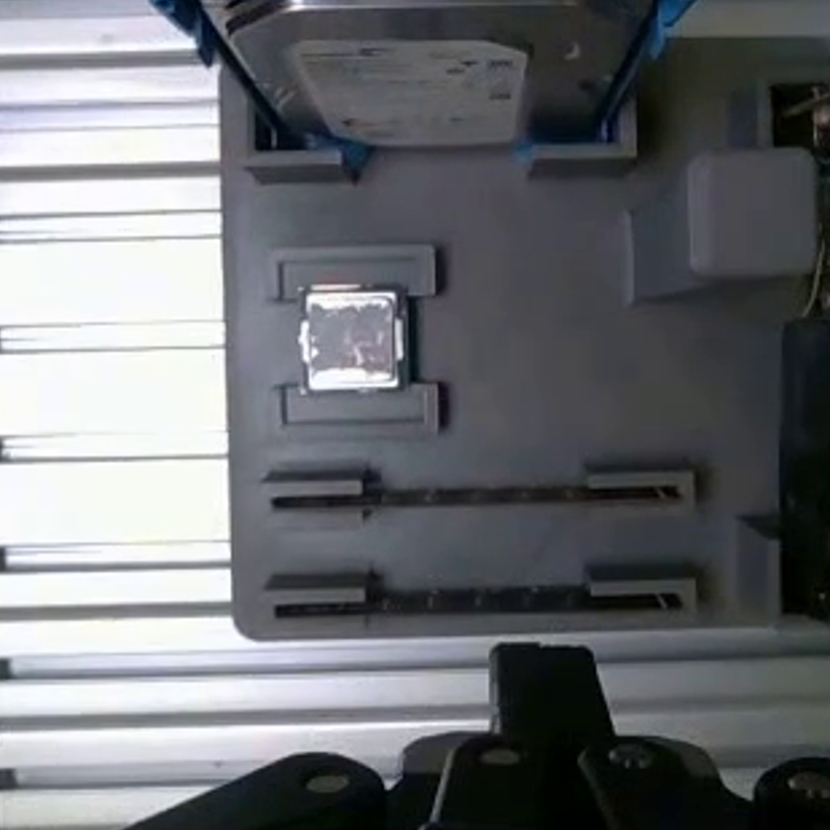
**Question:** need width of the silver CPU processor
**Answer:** 3.5cm.

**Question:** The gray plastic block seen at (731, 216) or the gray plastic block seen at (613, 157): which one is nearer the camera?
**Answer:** The gray plastic block seen at (731, 216).

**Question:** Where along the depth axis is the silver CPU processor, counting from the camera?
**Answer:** 35.8cm.

